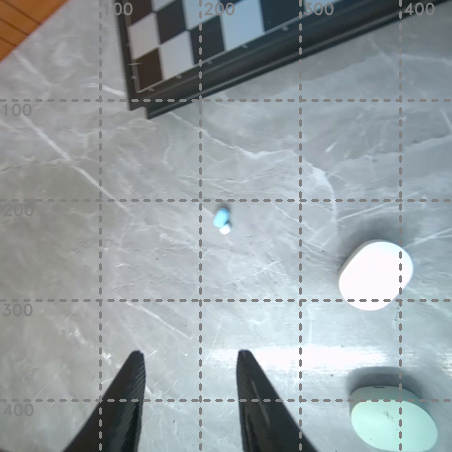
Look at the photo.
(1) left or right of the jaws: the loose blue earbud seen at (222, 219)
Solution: right
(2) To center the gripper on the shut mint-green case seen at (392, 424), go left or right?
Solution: right
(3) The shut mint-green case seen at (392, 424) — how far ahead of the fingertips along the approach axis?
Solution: 5.3 centimetres
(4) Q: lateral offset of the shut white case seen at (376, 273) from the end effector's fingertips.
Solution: 15.7 centimetres to the right
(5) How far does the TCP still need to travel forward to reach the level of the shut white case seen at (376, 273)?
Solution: 10.6 centimetres
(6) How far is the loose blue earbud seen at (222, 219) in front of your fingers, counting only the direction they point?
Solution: 18.9 centimetres
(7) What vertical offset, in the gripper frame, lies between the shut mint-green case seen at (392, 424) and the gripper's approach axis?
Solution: 15.1 centimetres down
